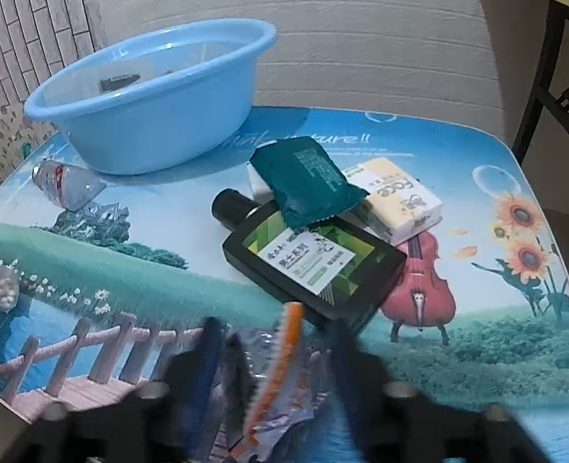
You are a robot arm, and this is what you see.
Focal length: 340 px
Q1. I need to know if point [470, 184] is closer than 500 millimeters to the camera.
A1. yep

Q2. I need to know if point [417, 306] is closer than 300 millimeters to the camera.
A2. yep

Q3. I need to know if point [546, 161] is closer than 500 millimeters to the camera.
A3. nope

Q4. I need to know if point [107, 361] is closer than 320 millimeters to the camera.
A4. yep

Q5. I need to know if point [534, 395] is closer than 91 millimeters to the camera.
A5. nope

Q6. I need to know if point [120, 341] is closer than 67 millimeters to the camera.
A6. nope

